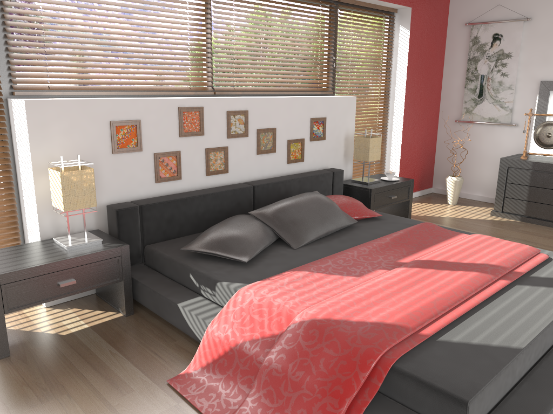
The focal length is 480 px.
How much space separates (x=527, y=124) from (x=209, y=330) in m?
4.04

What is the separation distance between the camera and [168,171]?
3250 millimetres

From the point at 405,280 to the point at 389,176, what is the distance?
2.33 meters

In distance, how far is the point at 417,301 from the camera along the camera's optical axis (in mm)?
2138

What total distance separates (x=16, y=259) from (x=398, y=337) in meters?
1.89

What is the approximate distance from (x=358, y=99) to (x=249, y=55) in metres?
1.49

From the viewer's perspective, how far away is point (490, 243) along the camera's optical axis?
296 cm

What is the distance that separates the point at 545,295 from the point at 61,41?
3.03 meters

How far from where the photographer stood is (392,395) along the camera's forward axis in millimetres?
1748

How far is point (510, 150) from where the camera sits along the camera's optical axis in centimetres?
530

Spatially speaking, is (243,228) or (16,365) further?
(243,228)

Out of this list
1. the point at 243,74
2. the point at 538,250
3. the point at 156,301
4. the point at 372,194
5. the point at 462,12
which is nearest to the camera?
the point at 156,301

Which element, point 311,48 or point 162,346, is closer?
point 162,346

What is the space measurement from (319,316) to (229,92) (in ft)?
7.64

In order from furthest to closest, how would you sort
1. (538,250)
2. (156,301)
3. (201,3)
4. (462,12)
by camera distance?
1. (462,12)
2. (201,3)
3. (538,250)
4. (156,301)

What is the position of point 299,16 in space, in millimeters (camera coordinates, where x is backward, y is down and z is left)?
(-4172, -1663, -200)

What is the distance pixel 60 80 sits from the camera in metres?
2.94

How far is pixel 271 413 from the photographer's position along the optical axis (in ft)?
5.91

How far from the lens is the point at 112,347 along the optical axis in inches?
95.0

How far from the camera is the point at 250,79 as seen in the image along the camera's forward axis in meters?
3.96

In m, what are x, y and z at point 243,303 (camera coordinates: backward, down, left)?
(-2.23, 0.45, 0.15)

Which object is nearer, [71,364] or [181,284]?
[71,364]

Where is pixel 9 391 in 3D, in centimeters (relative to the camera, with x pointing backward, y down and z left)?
(-206, 79, 115)
